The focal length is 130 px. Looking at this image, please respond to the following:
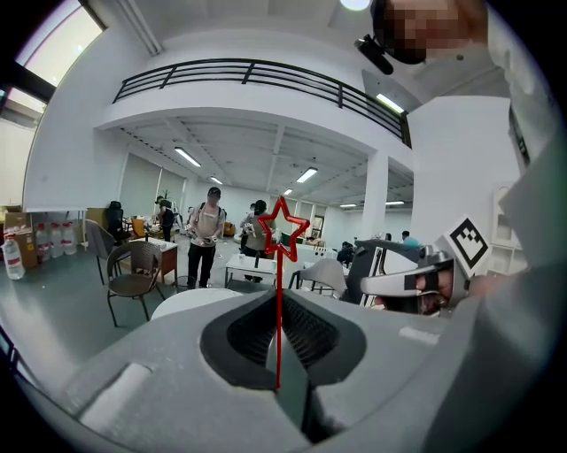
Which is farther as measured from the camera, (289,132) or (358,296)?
(289,132)

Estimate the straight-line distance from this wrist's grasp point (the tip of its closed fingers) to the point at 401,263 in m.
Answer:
1.20

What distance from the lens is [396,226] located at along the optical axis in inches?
158.01

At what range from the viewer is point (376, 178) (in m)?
1.70

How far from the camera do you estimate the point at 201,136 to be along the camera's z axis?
242.4 cm

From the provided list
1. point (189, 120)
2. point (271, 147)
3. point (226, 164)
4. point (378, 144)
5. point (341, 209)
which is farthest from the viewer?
point (341, 209)

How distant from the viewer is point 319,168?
134.97 inches

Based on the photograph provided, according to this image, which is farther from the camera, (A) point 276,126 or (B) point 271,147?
(B) point 271,147

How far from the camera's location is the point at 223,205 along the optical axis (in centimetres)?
528.3

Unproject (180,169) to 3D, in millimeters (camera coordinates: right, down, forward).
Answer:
(-3823, -2105, 4190)

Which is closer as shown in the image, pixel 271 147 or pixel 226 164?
pixel 271 147

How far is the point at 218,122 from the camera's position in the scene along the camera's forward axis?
1.95 meters

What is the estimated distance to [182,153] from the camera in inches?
100.47

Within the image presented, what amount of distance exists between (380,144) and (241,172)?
4388 millimetres

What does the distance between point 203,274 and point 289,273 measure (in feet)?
6.68

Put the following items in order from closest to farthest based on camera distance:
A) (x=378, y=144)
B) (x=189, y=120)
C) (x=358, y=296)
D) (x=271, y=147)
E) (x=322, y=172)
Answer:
(x=358, y=296) < (x=378, y=144) < (x=189, y=120) < (x=271, y=147) < (x=322, y=172)

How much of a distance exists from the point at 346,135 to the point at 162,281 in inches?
127.75

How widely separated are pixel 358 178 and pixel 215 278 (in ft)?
14.41

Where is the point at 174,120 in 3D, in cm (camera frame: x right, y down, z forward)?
(-191.6, -188.9, 166.9)

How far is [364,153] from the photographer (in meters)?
2.22

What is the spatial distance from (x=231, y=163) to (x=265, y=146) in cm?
175.5

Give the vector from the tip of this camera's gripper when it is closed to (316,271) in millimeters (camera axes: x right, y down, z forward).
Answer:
(374, 444, 1233)

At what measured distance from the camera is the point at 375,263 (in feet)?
3.43

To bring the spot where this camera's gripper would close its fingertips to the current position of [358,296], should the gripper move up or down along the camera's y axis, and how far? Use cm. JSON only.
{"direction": "down", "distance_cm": 66.2}

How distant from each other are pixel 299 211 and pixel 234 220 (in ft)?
8.77

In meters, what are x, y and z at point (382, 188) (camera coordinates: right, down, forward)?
(1.504, -0.527, 1.666)

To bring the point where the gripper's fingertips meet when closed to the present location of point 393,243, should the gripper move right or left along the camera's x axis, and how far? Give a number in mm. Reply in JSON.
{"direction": "right", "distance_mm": 965}
